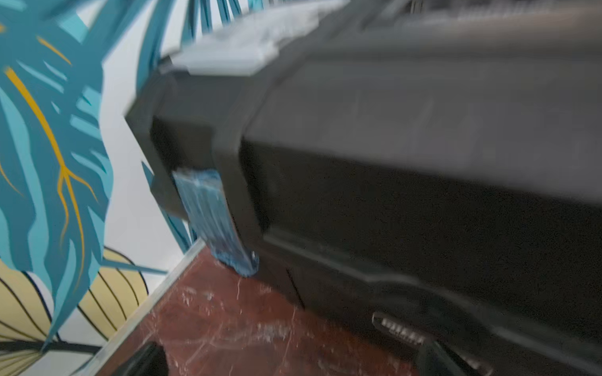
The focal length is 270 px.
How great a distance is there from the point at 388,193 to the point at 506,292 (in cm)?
5.1

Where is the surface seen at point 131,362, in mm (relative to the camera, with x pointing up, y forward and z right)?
(-50, 76, -52)

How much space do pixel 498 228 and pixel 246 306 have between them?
8.49 inches

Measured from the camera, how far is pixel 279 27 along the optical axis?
0.596 ft

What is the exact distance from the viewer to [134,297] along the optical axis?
30.6cm

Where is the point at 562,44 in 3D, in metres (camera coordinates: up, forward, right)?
(0.043, 0.092, 0.085)

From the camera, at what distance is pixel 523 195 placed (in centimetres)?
7.3

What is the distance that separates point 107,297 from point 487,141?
1.174ft

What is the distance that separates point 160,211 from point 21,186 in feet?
0.416

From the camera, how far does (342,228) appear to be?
0.119m

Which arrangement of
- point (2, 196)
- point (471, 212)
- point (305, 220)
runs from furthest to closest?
point (2, 196) → point (305, 220) → point (471, 212)

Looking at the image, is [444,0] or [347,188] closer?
[347,188]

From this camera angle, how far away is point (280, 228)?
146 millimetres

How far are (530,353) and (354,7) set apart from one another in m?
0.193

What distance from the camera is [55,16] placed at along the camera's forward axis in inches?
8.26

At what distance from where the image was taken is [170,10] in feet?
0.947

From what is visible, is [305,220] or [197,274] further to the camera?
[197,274]

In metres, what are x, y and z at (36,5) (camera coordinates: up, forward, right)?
(0.129, 0.200, -0.202)

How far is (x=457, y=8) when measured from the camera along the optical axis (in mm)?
150

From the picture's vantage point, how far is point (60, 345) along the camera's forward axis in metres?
0.248

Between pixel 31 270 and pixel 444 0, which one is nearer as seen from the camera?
pixel 444 0

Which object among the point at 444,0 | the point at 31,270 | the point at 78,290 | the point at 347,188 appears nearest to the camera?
the point at 347,188

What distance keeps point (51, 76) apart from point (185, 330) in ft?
0.758
